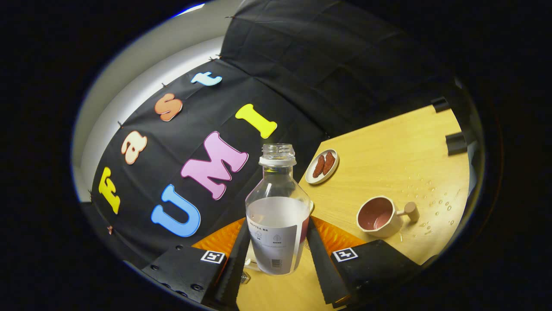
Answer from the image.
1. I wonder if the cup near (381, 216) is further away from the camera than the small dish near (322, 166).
nope
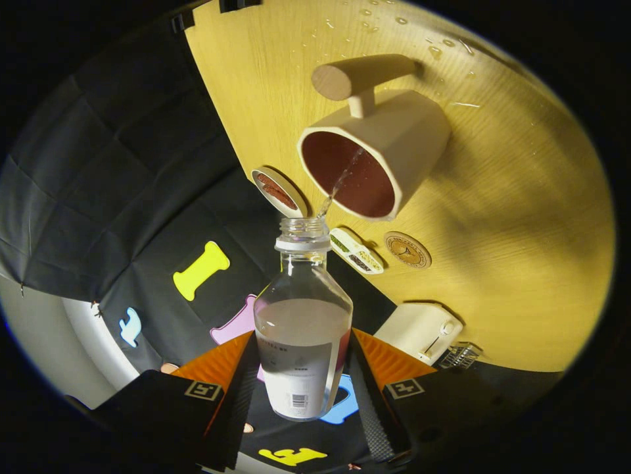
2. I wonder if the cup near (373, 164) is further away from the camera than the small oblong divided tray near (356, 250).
nope
